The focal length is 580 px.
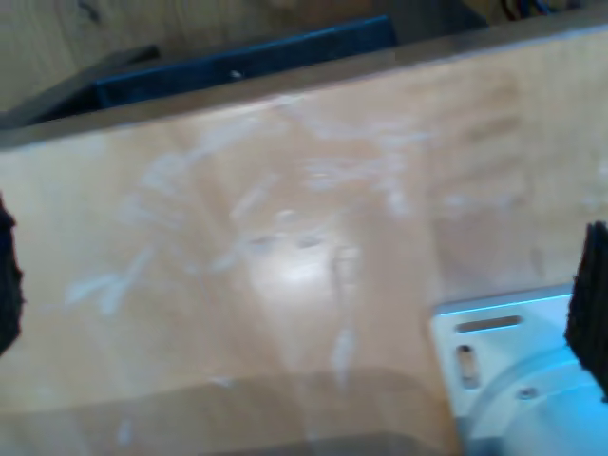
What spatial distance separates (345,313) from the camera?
0.960 ft

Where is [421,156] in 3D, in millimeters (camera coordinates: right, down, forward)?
(48, -31, 254)

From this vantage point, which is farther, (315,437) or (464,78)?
(315,437)

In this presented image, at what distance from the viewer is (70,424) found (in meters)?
0.337

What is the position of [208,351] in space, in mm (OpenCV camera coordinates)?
(-54, 66, 308)

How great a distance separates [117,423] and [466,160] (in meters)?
0.242

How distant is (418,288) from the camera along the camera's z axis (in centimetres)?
28.3

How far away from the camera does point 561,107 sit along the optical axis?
241 millimetres

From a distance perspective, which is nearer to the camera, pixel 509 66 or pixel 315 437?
pixel 509 66

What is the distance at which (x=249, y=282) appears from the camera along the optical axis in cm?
28.8

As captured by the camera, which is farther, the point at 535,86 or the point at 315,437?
the point at 315,437

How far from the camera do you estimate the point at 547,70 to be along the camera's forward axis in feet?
0.771

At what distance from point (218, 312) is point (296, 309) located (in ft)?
0.132

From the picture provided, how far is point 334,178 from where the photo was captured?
0.859ft

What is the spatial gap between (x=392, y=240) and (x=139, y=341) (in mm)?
145

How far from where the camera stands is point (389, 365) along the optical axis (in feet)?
0.995

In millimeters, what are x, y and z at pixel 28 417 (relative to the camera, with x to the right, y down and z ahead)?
(-163, 111, 336)

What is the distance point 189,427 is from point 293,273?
0.387ft

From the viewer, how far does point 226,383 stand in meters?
0.316

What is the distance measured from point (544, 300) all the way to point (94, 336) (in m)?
0.229

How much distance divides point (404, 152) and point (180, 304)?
137 millimetres
